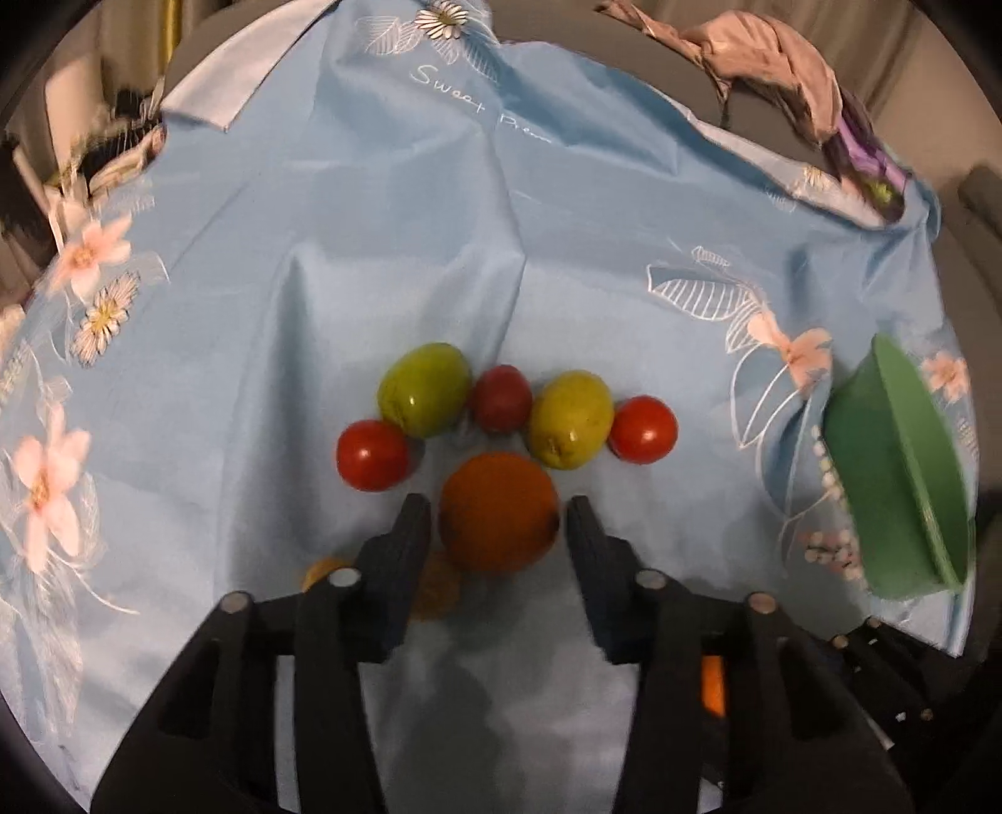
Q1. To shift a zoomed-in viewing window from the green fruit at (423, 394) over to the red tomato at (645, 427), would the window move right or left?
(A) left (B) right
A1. B

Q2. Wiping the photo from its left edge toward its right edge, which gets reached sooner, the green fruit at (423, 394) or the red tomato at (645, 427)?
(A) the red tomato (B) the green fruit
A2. B

